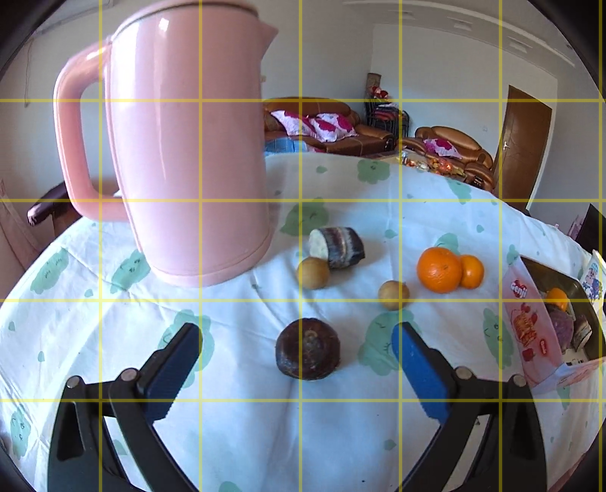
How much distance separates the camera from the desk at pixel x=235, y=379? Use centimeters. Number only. 12.9
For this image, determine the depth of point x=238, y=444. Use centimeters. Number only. 9.7
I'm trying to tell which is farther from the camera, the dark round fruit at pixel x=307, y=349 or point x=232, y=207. point x=232, y=207
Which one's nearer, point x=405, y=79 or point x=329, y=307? point x=329, y=307
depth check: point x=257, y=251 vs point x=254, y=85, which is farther point x=257, y=251
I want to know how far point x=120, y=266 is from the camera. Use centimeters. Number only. 19.7
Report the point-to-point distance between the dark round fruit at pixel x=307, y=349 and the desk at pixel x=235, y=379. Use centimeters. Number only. 5.1
